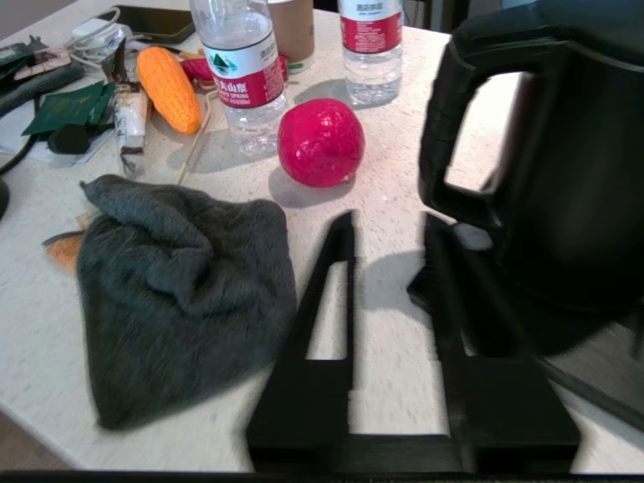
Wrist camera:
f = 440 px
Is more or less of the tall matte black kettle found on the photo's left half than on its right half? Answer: less
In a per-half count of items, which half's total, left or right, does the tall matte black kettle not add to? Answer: left
